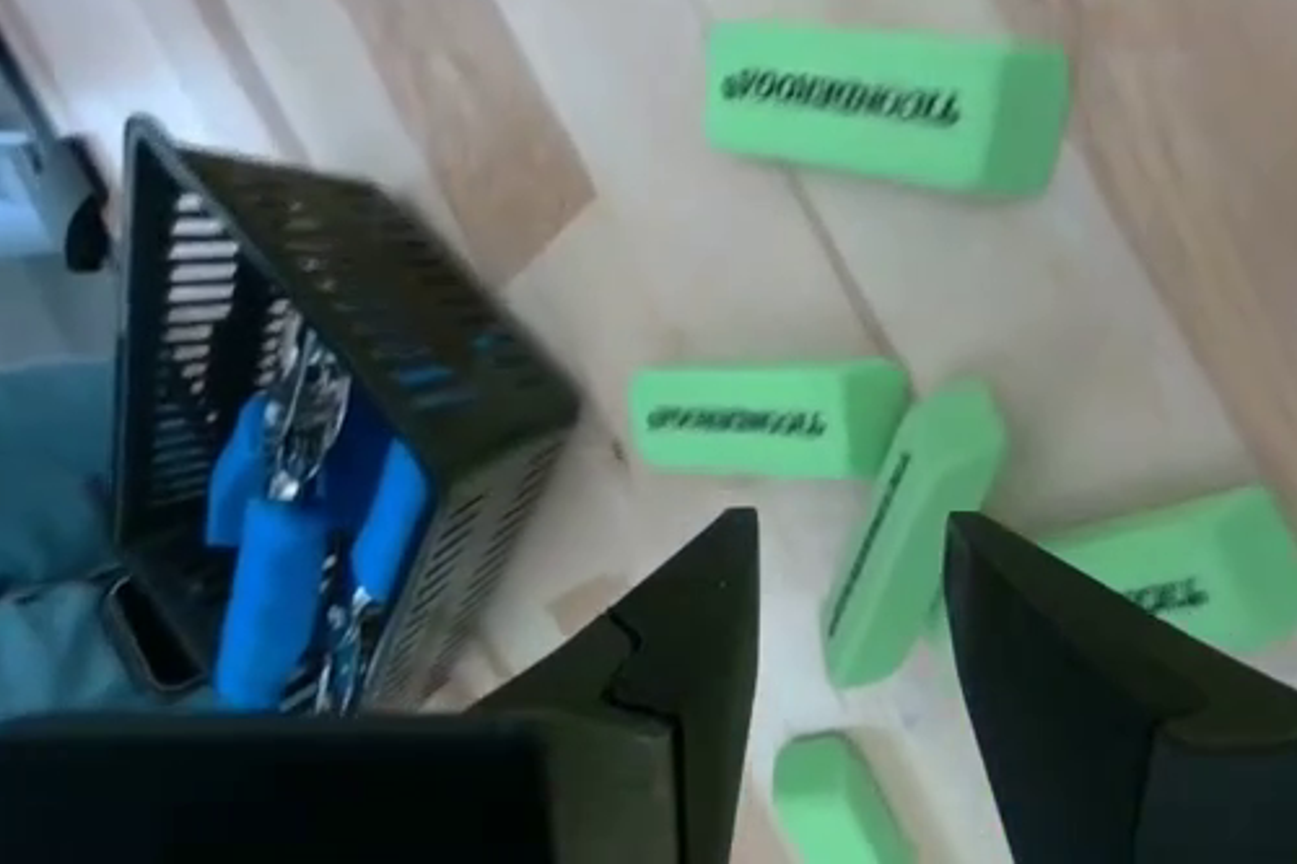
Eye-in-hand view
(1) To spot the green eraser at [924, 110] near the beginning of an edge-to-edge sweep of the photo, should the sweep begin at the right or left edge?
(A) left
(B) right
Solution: B
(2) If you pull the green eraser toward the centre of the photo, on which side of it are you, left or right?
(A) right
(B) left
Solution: B
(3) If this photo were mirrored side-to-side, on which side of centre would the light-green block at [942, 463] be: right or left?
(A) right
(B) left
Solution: B
